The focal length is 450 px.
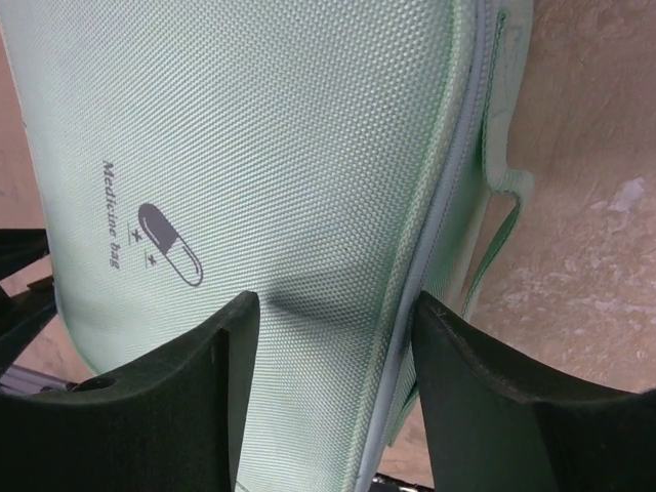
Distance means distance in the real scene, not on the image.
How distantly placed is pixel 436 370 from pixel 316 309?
1.93 inches

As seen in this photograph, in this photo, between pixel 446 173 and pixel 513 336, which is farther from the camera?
pixel 513 336

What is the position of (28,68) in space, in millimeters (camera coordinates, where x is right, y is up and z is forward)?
(-128, 76, 192)

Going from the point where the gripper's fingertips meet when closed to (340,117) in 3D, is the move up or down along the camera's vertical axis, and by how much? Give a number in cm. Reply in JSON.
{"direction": "up", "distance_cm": 5.2}

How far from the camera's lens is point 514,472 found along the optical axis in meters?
0.064

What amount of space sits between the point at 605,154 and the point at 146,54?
6.98 inches

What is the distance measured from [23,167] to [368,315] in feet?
1.424

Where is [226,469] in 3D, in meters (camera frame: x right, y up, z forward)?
(-0.025, -0.054, 0.107)

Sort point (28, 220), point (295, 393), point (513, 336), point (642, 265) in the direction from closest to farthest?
point (295, 393) < point (642, 265) < point (513, 336) < point (28, 220)

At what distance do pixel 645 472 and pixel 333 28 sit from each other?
0.354ft

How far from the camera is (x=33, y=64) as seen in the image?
0.188 meters

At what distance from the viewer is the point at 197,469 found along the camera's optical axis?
0.086 meters

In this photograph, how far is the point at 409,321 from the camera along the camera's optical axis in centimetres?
13.6

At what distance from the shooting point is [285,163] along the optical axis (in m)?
0.134

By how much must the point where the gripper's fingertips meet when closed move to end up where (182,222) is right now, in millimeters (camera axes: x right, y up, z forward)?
(-56, 26, 19)

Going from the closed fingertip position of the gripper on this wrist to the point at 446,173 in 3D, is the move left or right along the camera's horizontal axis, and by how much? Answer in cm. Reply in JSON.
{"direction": "right", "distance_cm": 2.8}

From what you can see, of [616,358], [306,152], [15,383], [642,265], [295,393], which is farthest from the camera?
[15,383]

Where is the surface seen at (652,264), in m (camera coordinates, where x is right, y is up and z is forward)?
(0.138, -0.008, 0.184)

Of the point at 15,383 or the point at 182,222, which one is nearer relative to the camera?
the point at 182,222

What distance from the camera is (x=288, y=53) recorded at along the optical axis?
0.393 feet

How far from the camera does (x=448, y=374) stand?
0.099m

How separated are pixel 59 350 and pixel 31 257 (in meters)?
0.335

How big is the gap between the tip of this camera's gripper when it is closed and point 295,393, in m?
0.042

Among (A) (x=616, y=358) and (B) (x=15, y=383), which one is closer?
(A) (x=616, y=358)

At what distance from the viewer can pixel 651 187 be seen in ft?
0.572

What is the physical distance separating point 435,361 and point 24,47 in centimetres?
20.6

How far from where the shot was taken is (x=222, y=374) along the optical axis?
0.103 metres
